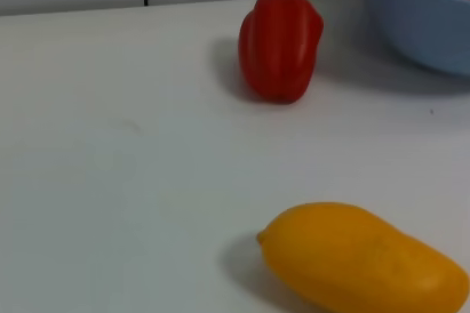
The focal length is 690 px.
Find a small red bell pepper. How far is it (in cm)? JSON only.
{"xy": [281, 29], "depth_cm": 53.6}
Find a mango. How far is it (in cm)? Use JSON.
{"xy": [345, 259], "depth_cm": 37.4}
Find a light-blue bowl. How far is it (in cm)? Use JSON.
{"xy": [454, 34], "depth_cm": 50.8}
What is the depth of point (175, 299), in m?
0.430
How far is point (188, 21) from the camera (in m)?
0.649
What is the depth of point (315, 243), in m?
0.381
